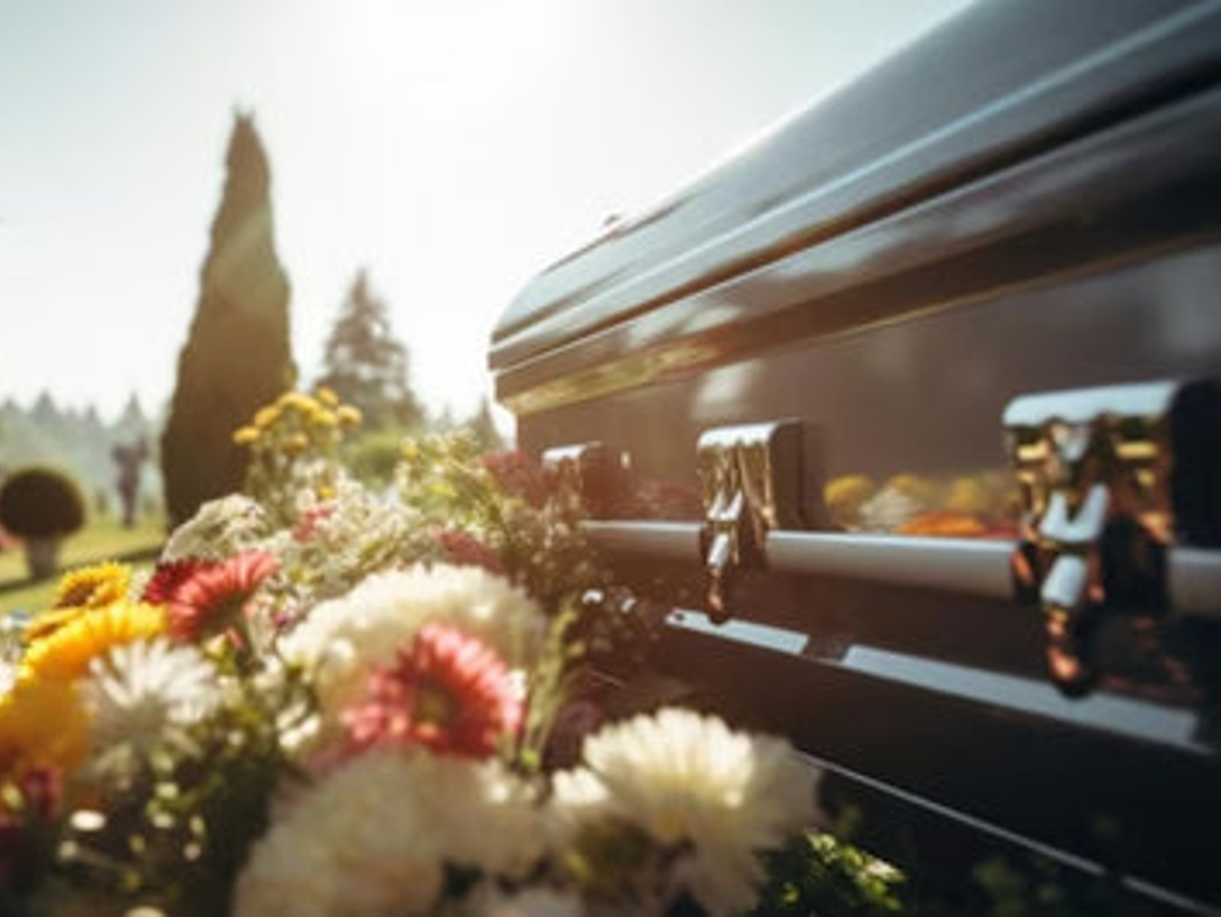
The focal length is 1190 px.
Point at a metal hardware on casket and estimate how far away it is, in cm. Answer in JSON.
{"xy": [1095, 508], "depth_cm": 48.9}
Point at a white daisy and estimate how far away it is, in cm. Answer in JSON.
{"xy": [401, 618], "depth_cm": 55.9}
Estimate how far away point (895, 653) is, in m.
0.640
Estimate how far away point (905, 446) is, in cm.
61.8
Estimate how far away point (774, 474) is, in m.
0.699
